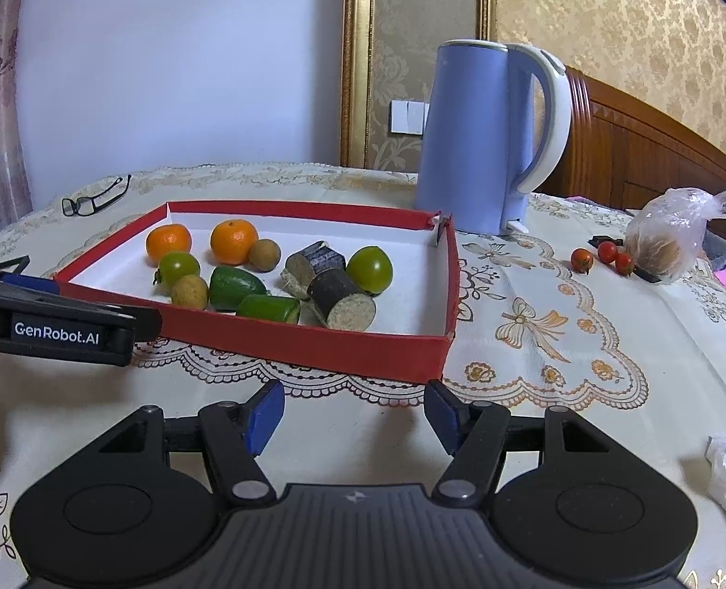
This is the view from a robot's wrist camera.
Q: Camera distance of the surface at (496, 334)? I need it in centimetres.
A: 22.9 cm.
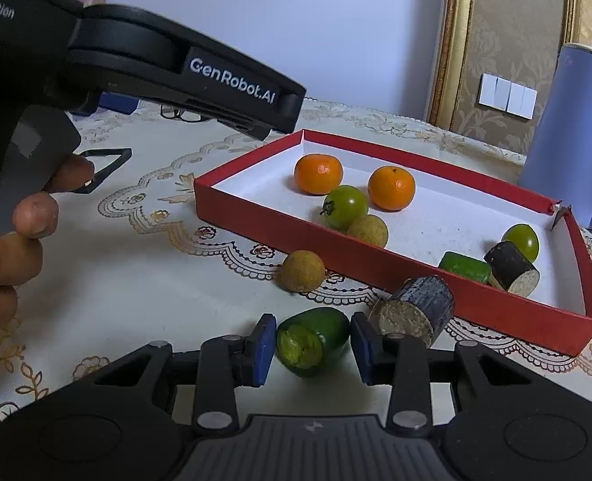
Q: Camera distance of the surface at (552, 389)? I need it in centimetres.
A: 5.3 cm.
